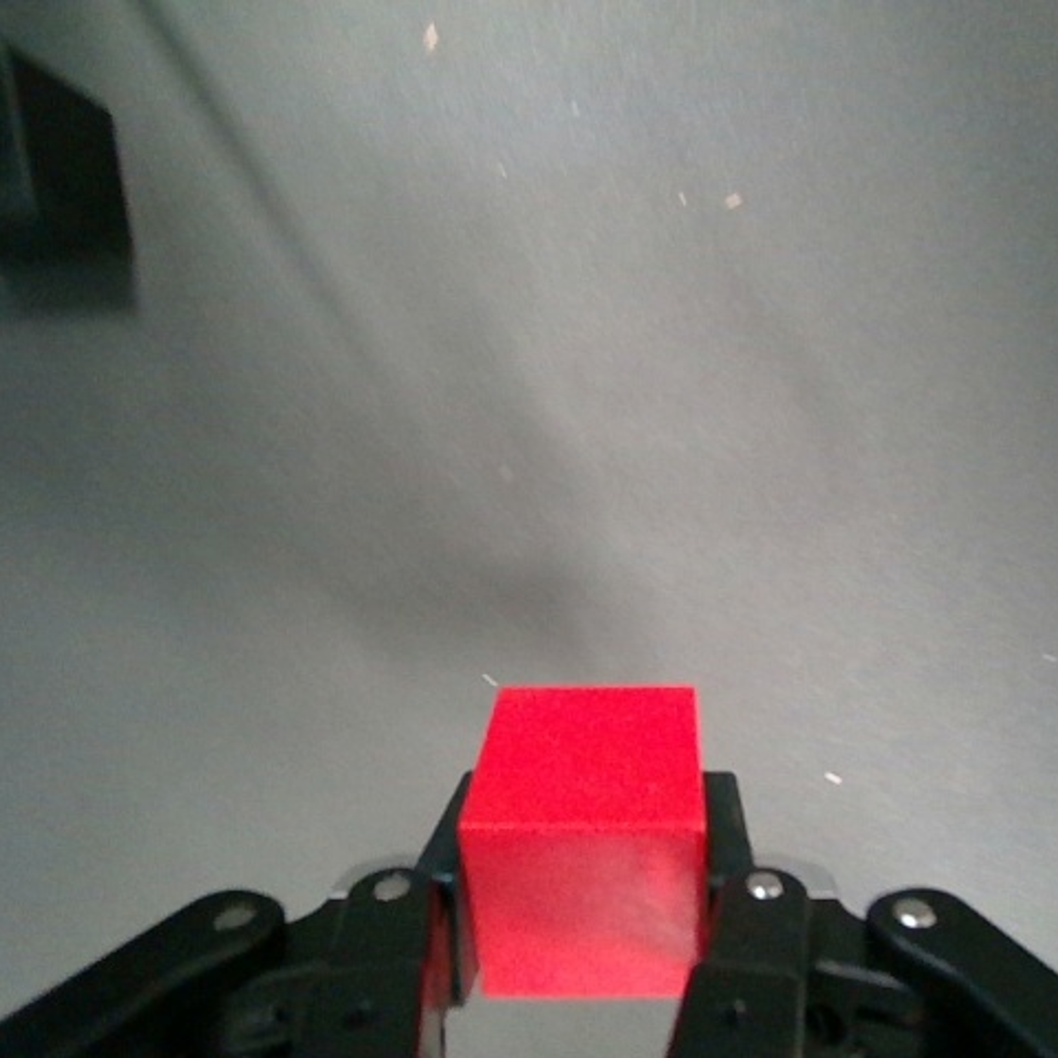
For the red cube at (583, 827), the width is 3.5 centimetres.
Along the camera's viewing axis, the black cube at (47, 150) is 19.1 centimetres out.
